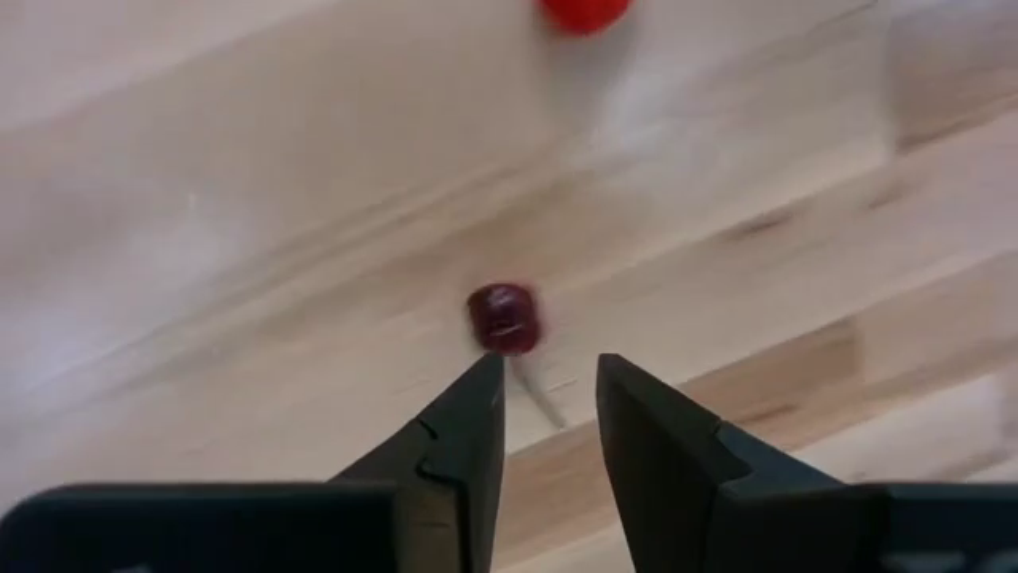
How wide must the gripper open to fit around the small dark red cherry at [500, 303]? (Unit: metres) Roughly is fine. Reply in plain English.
0.02 meters
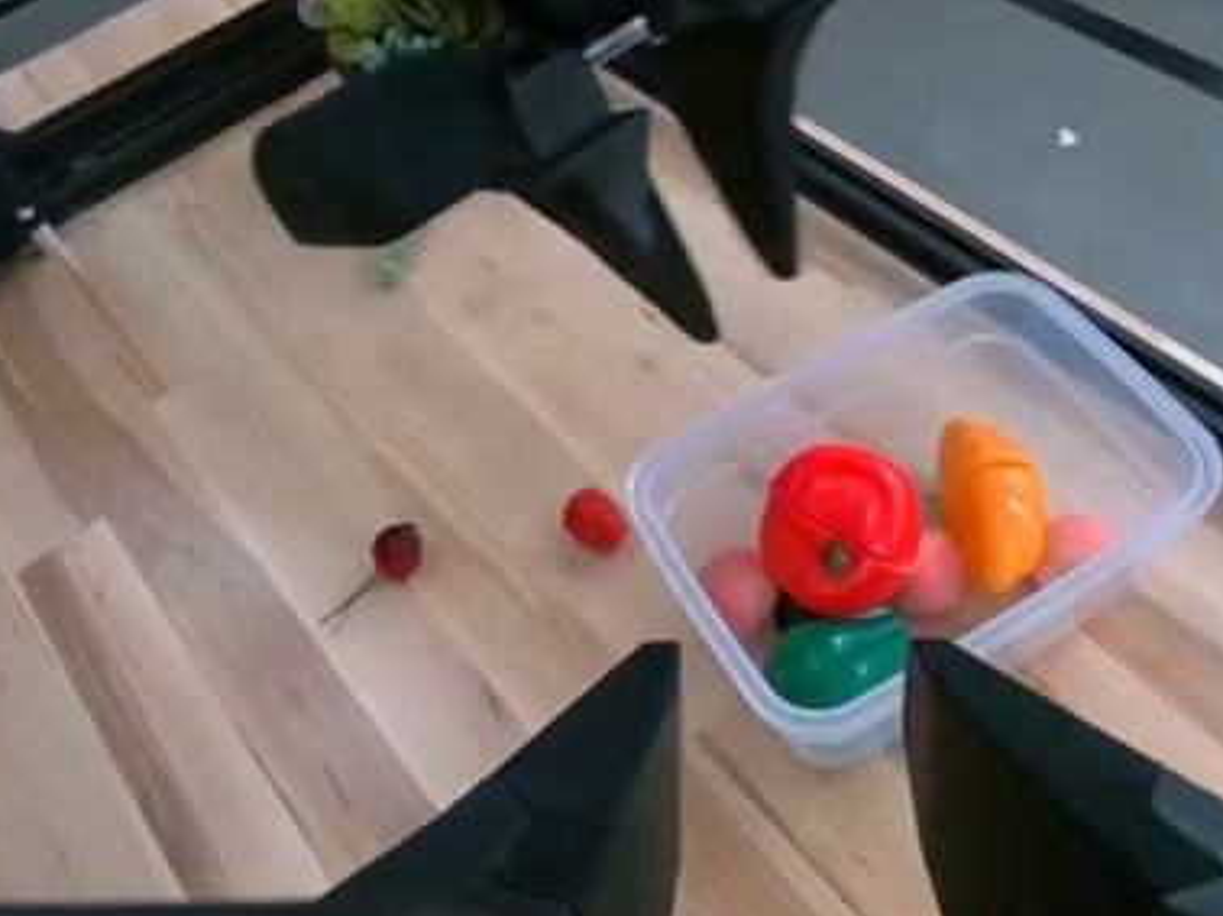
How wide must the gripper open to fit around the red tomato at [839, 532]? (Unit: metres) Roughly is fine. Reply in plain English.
0.05 meters
